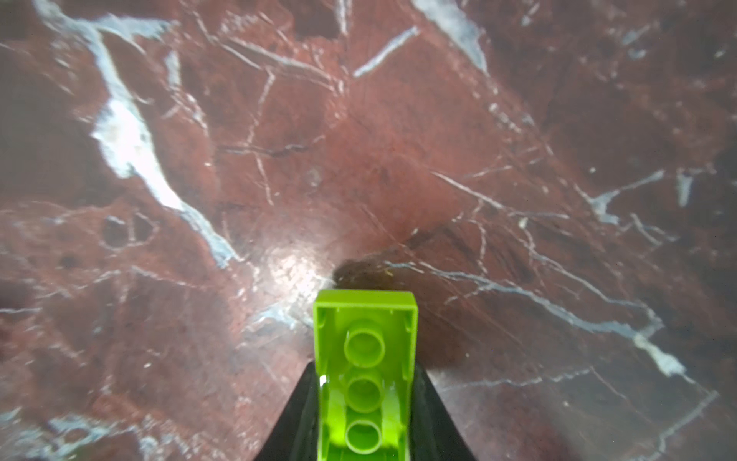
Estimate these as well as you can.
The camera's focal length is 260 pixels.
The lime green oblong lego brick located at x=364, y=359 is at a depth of 8.3 cm.
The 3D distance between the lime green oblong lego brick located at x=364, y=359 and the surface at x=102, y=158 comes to 11.6 cm.
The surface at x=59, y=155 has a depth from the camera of 9.7 cm.
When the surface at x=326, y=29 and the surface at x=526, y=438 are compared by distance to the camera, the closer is the surface at x=326, y=29.
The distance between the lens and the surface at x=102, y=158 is 9.5 cm.
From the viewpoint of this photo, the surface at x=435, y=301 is 9.2 cm away.
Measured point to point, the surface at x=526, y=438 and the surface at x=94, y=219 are 18.5 cm apart.
